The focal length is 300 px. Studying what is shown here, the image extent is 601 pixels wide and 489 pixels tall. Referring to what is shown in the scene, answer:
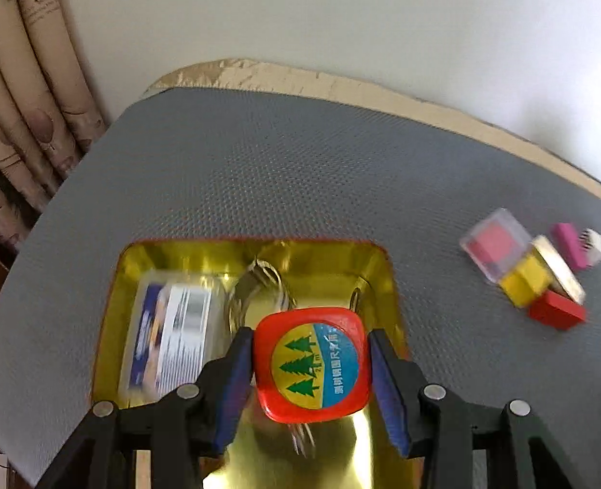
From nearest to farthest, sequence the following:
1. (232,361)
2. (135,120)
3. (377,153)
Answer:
(232,361), (377,153), (135,120)

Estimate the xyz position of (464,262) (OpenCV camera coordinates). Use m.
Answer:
(0.145, 0.015, 0.234)

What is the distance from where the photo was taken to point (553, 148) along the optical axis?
1.123 ft

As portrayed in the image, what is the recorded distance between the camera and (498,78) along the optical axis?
298 mm

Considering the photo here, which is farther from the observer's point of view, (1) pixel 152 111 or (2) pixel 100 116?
(2) pixel 100 116

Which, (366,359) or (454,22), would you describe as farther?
(454,22)

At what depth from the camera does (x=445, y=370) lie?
185 mm

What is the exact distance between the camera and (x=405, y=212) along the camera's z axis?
26.1cm

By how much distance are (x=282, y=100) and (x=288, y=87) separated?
3.5 cm

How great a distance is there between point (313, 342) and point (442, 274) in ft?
0.56

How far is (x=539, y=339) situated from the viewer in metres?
0.19

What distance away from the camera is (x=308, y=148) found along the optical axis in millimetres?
305

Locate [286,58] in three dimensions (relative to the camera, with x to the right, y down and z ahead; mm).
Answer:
(-24, -276, 378)

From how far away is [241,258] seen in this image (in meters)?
0.19

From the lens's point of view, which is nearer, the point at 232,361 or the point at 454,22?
the point at 232,361

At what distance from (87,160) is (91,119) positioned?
1.030 feet

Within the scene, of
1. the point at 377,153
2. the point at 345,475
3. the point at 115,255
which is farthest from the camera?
the point at 377,153

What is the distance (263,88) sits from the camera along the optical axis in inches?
14.78

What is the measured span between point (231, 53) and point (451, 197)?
0.38 meters

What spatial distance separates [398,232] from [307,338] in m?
0.17

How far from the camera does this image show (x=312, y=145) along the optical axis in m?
0.31

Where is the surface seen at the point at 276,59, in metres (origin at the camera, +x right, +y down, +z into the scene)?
(-0.038, -0.278, 0.382)

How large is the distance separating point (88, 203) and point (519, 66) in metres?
0.57
